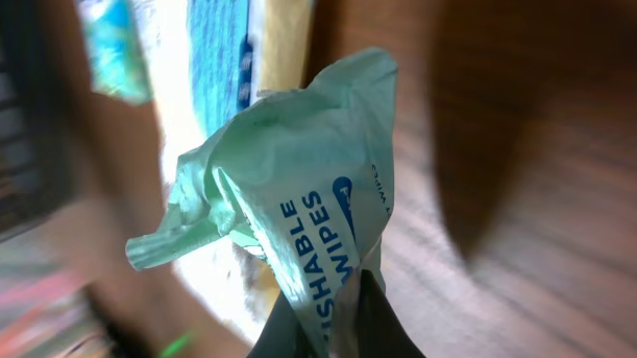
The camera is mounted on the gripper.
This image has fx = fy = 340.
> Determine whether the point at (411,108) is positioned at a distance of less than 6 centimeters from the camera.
no
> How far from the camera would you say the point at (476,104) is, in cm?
Depth: 11.8 centimeters.
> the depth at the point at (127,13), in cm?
Its depth is about 19.6 centimeters.
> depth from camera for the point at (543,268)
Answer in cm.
That's 12.1 centimeters.
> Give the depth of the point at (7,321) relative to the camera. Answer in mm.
Somewhere near 845 millimeters.
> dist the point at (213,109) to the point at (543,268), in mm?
About 140 millimeters.
